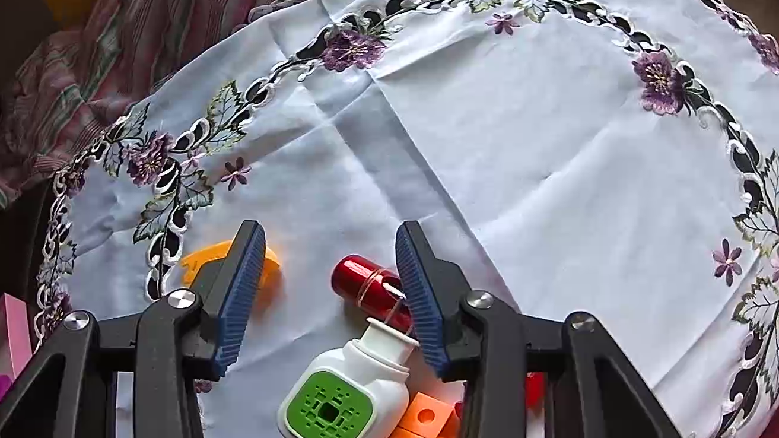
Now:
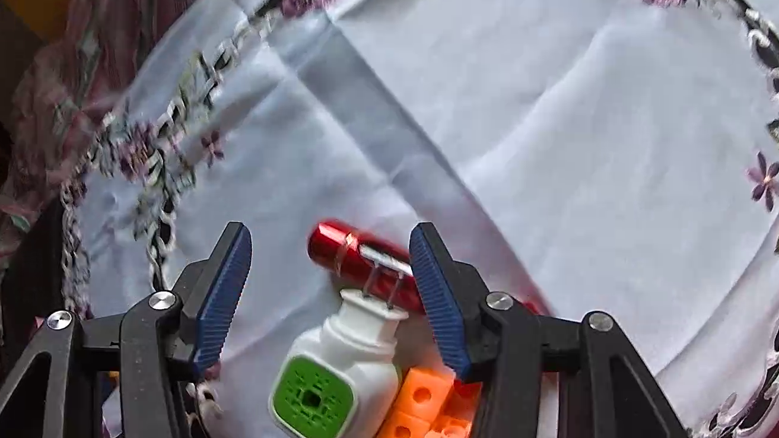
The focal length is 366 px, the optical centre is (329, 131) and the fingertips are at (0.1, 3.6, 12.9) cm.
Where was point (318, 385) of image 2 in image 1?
[338, 398]
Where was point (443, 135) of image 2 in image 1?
[461, 198]
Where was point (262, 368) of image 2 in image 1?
[263, 385]
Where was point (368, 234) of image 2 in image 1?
[389, 273]
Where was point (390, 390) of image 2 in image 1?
[401, 409]
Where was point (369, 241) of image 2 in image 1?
[391, 278]
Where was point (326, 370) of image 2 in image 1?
[348, 384]
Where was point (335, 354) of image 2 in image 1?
[358, 370]
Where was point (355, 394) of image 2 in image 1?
[374, 407]
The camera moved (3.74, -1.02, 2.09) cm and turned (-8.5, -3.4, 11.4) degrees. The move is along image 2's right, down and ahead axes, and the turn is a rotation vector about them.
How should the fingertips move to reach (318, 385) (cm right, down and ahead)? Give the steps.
Same point in image 1: (338, 398)
Lens distortion: too large to triangulate
Estimated depth ≈ 12.3 cm
Right of the camera ≈ -0.5 cm
Down from the camera ≈ 10.3 cm
From the fingertips = (right, down, depth) - fingertips = (-0.5, 10.3, 12.3) - (0.1, 3.6, 12.9) = (-0.6, 6.7, -0.6) cm
Would the fingertips close on that exact spot? no
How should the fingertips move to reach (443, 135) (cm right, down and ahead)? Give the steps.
Same point in image 1: (461, 198)
Lens distortion: too large to triangulate
Estimated depth ≈ 19.0 cm
Right of the camera ≈ 6.1 cm
Down from the camera ≈ 0.2 cm
From the fingertips = (right, down, depth) - fingertips = (6.1, 0.2, 19.0) - (0.1, 3.6, 12.9) = (6.0, -3.4, 6.1) cm
Would the fingertips close on that exact spot? no
